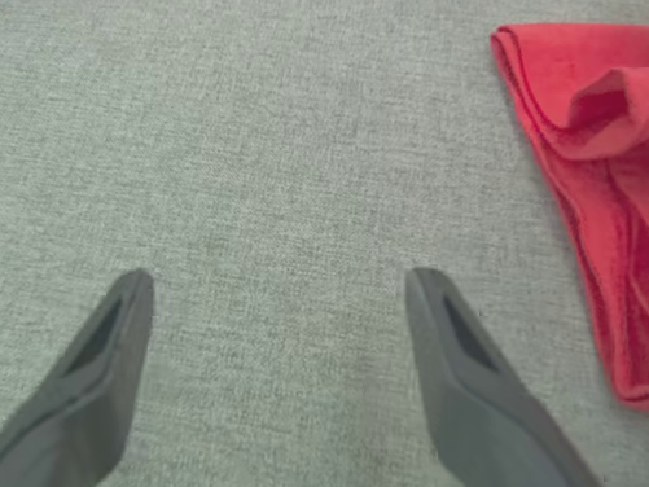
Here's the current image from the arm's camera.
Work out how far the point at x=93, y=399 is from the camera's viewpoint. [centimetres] 7.8 centimetres
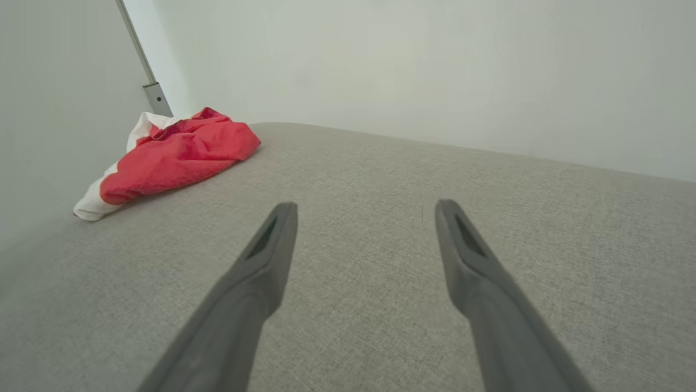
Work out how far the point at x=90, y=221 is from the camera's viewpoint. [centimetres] 36.2 centimetres
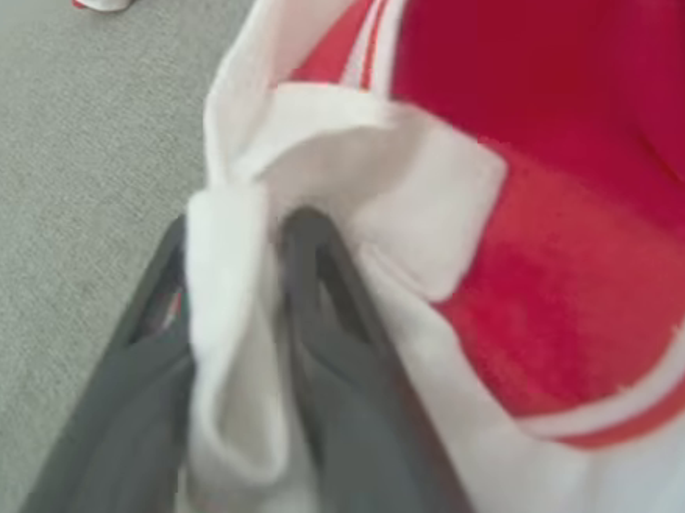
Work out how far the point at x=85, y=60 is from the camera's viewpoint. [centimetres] 33.8 centimetres
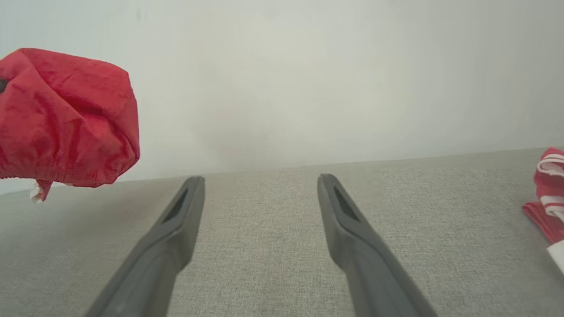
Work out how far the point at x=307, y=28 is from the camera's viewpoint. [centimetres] 47.4 centimetres
